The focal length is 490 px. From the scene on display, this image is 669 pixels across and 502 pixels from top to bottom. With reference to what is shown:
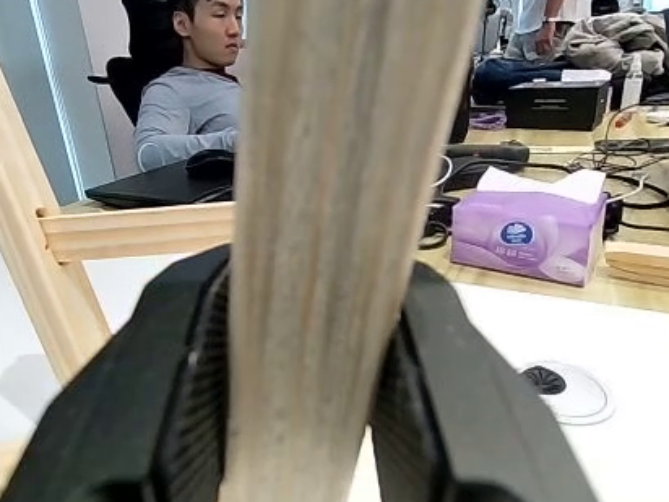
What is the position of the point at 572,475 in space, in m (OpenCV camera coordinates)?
(0.026, 0.024, 0.057)

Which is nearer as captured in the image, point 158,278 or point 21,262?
point 158,278

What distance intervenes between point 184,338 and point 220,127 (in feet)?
3.51

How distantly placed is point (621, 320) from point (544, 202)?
0.419 ft

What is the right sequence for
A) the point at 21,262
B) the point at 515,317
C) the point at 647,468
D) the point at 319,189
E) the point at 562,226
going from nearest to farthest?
the point at 319,189 → the point at 21,262 → the point at 647,468 → the point at 515,317 → the point at 562,226

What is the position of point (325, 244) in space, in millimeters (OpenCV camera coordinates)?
(-1, -1, 63)

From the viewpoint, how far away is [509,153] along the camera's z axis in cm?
70.4

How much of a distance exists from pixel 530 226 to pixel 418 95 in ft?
1.32

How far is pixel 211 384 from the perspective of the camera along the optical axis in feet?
0.22

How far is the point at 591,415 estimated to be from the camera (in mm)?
265

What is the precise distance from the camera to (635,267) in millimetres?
418

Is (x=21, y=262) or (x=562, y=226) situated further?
(x=562, y=226)

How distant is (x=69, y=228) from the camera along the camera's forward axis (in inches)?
7.19

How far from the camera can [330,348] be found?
0.229ft

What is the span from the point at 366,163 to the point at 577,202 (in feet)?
1.34

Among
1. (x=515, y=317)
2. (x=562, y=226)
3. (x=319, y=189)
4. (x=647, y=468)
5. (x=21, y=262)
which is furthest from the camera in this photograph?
(x=562, y=226)

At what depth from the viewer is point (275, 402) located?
74mm

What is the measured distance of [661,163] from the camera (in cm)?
68.9

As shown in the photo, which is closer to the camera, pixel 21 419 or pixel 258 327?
pixel 258 327

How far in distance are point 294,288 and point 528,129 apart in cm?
96.7

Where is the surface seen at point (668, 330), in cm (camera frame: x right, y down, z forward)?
(20.4, 4.8, 32.1)

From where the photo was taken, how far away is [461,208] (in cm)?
45.6

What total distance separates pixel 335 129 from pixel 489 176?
450 millimetres
